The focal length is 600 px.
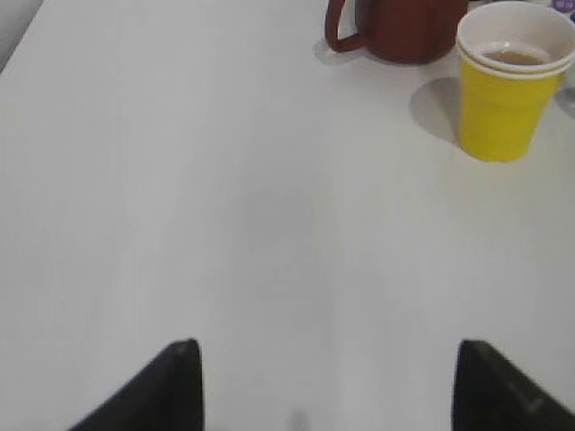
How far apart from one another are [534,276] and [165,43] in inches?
13.91

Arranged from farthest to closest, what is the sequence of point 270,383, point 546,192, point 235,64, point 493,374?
1. point 235,64
2. point 546,192
3. point 270,383
4. point 493,374

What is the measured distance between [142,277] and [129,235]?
35 millimetres

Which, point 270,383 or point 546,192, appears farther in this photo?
point 546,192

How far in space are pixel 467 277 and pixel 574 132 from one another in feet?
0.501

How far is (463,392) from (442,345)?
0.678 ft

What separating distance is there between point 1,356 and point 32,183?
133 millimetres

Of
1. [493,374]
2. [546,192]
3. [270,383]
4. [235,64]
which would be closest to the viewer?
[493,374]

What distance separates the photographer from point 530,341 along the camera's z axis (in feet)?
1.008

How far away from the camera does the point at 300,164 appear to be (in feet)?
1.340

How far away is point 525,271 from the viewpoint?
0.336m

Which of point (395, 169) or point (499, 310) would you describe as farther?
point (395, 169)

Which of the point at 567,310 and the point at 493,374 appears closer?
the point at 493,374

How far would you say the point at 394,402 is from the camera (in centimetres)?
29.1

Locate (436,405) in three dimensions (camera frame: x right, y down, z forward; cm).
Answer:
(7.2, 9.2, 28.8)

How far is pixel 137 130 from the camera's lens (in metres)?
0.445

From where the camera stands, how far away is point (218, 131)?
438mm

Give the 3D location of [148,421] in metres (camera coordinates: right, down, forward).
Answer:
(-0.021, 0.031, 0.091)

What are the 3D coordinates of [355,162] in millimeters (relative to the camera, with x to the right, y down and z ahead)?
(46, -36, 407)

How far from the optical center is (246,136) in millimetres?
432

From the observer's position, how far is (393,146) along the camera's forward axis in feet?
1.360

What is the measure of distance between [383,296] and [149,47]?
0.312 metres

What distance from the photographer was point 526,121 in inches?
14.58
